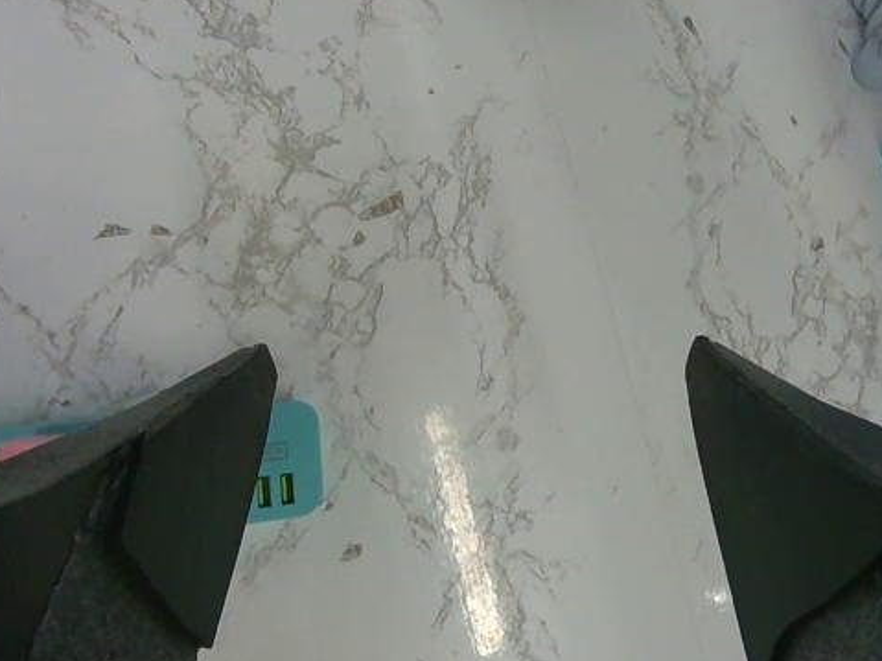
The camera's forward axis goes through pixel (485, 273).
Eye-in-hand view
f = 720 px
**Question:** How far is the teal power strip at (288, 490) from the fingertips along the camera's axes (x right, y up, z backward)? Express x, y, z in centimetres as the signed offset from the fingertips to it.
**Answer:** (-8.2, -7.3, -15.3)

